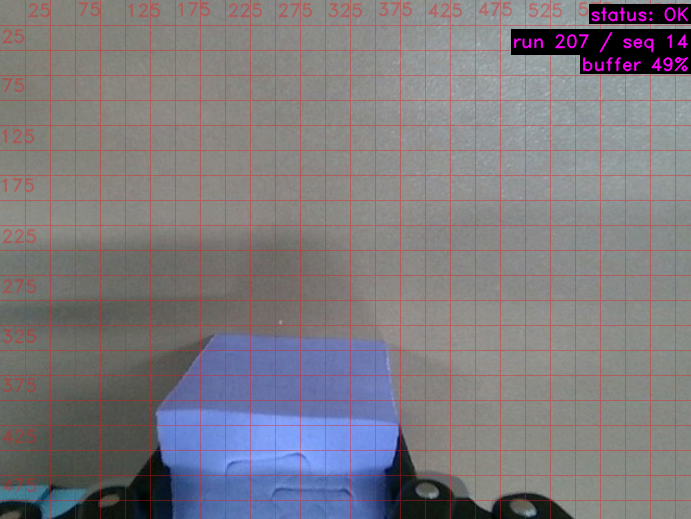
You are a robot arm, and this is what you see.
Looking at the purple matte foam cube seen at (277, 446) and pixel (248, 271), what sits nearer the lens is the purple matte foam cube seen at (277, 446).
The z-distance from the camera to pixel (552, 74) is 16.5 cm.
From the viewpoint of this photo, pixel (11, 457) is 18.5 cm away.
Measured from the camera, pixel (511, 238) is 17.3 cm away.
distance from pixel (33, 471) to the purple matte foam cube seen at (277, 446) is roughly 12.1 cm
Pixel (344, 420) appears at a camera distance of 12.5 cm.
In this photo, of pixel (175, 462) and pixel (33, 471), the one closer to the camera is pixel (175, 462).
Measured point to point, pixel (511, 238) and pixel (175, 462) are 12.3 cm apart.
